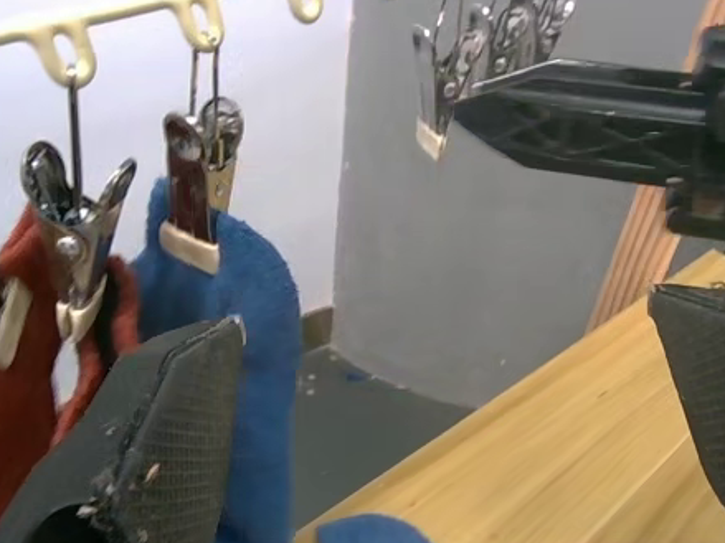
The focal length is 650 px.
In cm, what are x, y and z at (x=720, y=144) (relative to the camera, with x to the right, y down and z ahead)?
(9.5, -3.4, 16.6)

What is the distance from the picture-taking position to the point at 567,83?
0.18 meters

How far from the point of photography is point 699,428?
9.1 cm

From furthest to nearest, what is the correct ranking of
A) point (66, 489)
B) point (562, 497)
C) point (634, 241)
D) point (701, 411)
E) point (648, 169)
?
point (634, 241), point (562, 497), point (648, 169), point (701, 411), point (66, 489)

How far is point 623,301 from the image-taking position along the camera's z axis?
0.53 m

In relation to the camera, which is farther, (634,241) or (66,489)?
(634,241)

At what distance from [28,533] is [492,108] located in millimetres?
157

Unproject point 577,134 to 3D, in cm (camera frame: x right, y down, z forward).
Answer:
(6.0, -3.8, 17.8)

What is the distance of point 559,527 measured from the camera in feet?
1.15

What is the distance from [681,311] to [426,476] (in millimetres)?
299

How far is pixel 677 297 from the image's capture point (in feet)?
0.32

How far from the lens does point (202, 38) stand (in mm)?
157

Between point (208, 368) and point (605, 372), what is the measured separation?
0.42 meters

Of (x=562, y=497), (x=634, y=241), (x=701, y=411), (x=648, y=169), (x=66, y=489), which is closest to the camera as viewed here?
(x=66, y=489)

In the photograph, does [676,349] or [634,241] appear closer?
[676,349]

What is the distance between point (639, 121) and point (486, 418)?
0.914ft

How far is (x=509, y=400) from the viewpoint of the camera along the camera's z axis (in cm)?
42.8

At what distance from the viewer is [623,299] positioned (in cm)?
52.9

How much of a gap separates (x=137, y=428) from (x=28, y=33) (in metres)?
0.11

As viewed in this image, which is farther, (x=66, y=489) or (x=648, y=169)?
(x=648, y=169)

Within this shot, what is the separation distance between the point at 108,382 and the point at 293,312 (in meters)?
0.15

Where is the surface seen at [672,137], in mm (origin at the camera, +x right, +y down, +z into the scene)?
(84, -36, 170)

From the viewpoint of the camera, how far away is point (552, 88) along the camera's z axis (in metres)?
0.18
